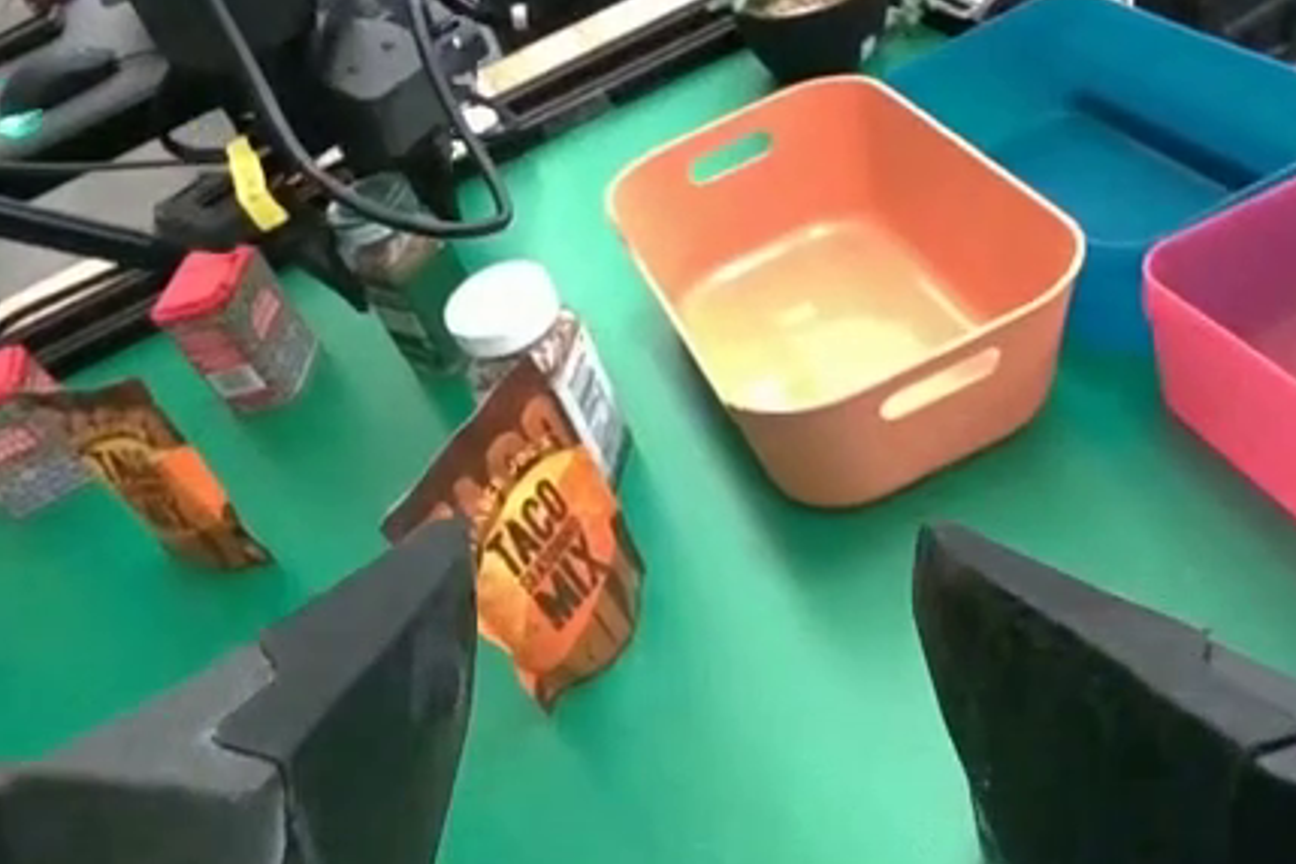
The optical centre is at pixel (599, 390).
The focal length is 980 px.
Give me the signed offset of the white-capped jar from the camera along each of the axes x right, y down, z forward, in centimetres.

(-3.9, -2.9, 38.9)

